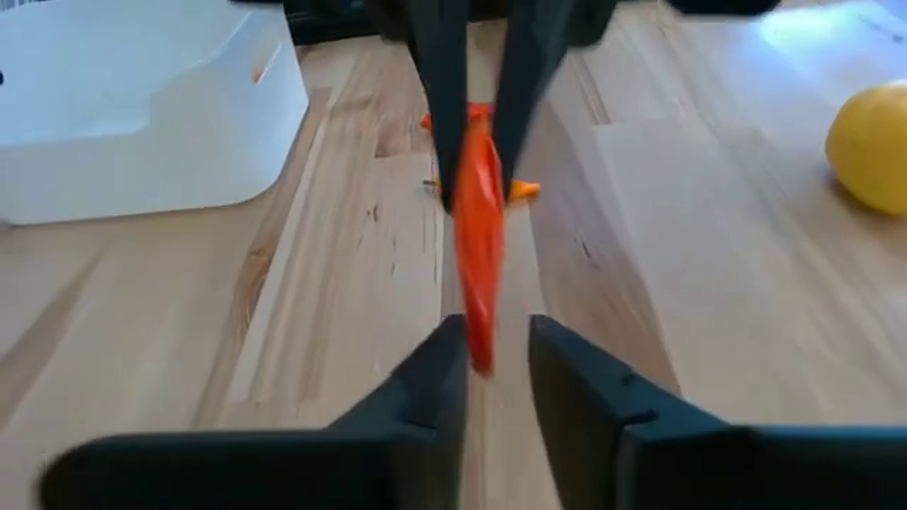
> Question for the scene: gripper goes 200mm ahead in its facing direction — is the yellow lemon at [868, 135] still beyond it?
No.
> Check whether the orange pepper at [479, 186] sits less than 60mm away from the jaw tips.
Yes.
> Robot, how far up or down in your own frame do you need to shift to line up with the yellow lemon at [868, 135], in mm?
36 up
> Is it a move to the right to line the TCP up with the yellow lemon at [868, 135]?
Yes.
